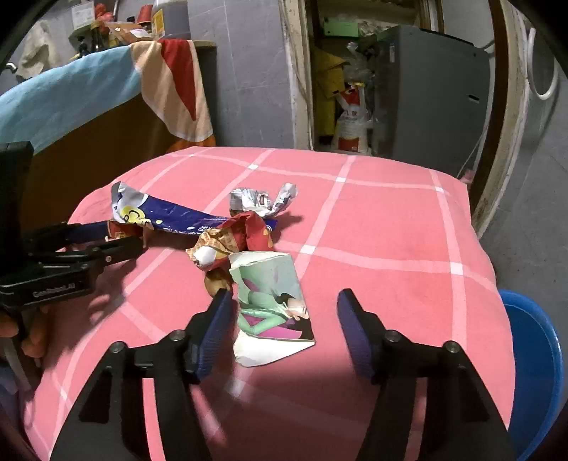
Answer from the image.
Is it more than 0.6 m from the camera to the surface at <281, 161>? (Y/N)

N.

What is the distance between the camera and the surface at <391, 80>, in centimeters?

72.1 cm.

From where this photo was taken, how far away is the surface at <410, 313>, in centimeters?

9.9 cm.

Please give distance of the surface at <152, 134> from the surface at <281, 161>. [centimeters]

29.6 cm.

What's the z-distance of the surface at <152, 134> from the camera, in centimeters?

34.7 cm.

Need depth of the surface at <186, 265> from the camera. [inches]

6.0 in.

